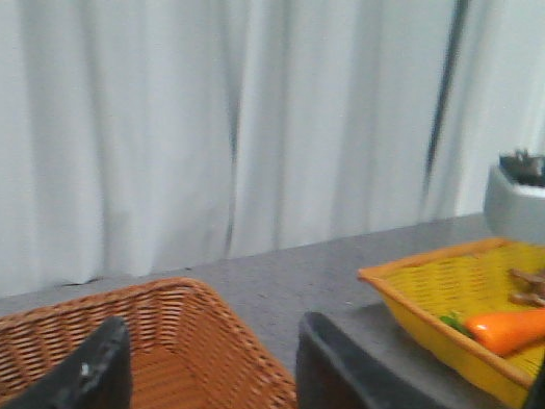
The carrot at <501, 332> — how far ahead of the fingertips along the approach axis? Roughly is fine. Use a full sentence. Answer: The remaining forward travel before the fingers are even with the carrot at <501, 332> is 299mm.
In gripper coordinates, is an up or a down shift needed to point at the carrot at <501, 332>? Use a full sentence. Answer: In the gripper frame, the vertical direction toward the carrot at <501, 332> is down.
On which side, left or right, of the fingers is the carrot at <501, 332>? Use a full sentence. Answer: In this image, the carrot at <501, 332> sits on the gripper's right.
